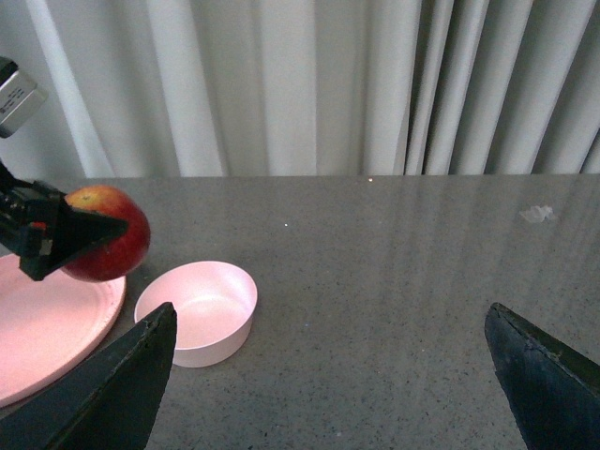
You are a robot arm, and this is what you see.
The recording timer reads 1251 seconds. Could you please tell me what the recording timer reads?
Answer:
1251 seconds
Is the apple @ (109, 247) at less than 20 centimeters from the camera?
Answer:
no
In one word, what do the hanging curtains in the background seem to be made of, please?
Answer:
Fabric
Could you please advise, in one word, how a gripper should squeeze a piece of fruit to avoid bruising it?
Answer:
Gently
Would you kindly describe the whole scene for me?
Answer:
A black gripper at the left holds a round reddish fruit that looks like an apple above a pink plate. A small pink bowl sits beside the plate on a dark grey speckled table. Pale curtains hang behind the table, and two dark gripper fingers show at the lower edges.
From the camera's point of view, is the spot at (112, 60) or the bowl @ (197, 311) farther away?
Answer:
the spot at (112, 60)
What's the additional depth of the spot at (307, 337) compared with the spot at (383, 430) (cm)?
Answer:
around 8.2 centimeters
